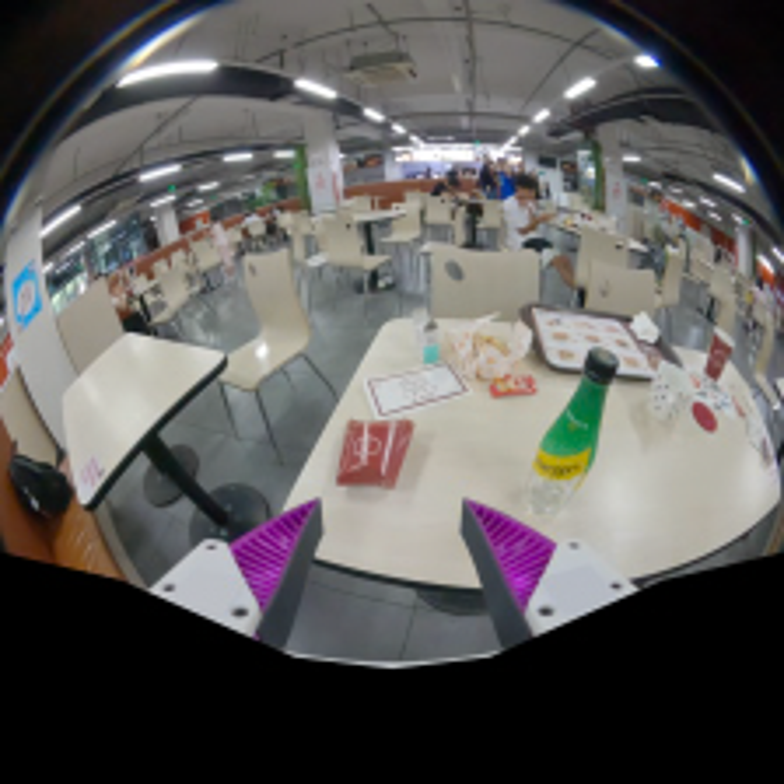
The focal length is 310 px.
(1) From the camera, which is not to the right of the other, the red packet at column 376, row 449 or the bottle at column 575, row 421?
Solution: The red packet.
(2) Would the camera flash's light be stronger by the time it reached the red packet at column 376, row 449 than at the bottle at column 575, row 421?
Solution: No.
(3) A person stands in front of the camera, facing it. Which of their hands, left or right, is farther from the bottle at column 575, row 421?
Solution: Right.
